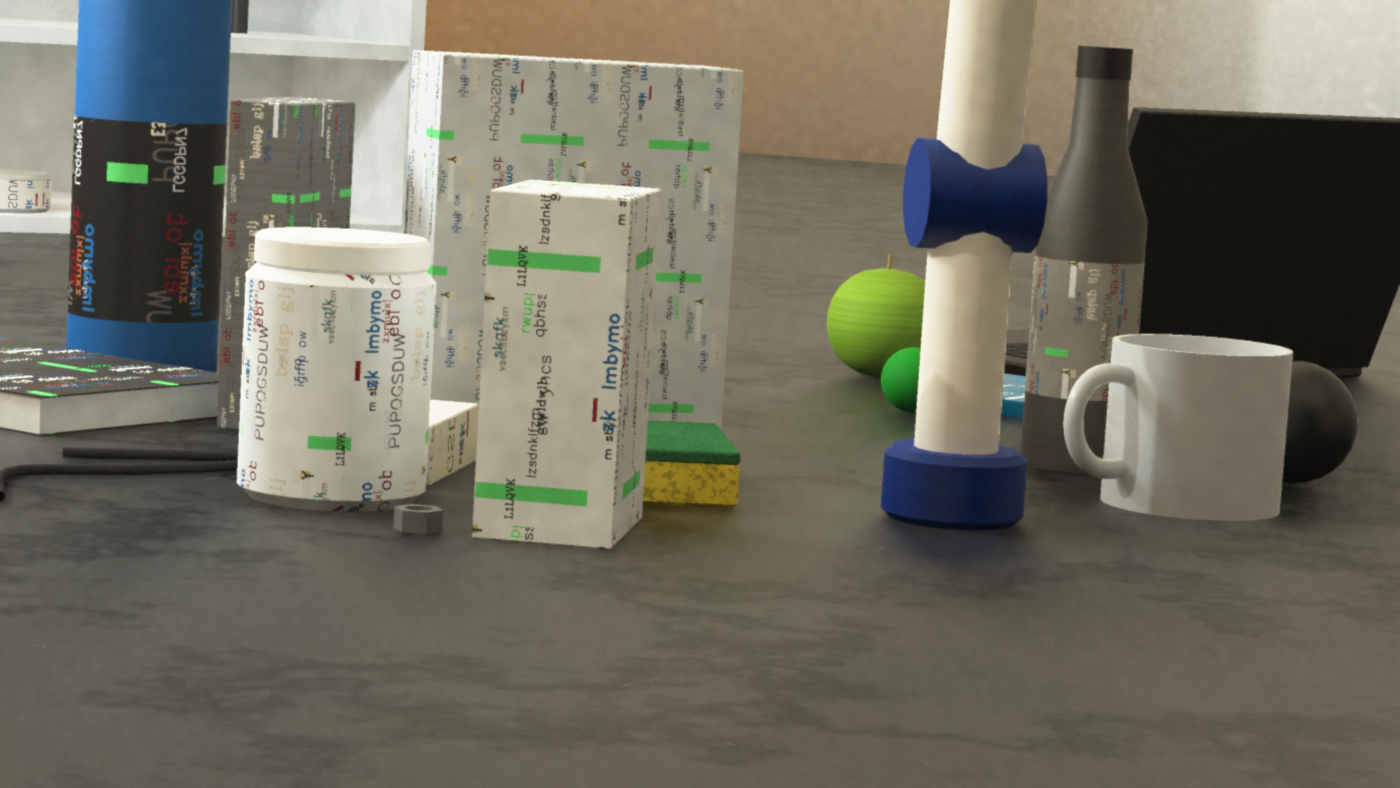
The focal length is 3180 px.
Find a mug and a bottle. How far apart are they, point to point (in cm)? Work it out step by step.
Mug: at (1188, 426), depth ~ 159.0 cm
Bottle: at (1084, 262), depth ~ 172.0 cm
Offset in the image plane ~ 9.5 cm
Depth offset = 172.0 - 159.0 = 13.0 cm
Distance = sqrt(offset in the image plane**2 + depth offset**2) = sqrt(9.5**2 + 13.0**2) = 16.1 cm
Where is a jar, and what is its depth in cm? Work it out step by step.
Position in the image: (336, 369)
Opposite edges: (331, 510), (343, 229)
Size in pixels = sqrt((343 - 331)**2 + (510 - 229)**2) = 281 px
Actual size ~ 13.1 cm
Distance from the camera = focal length * actual size / size in pixels = 3180 * 13.1 / 281 = 148.2 cm
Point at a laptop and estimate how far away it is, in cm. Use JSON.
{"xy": [1266, 231], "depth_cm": 218.3}
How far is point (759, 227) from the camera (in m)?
3.49
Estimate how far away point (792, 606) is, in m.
1.30
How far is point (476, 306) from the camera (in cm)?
167.1
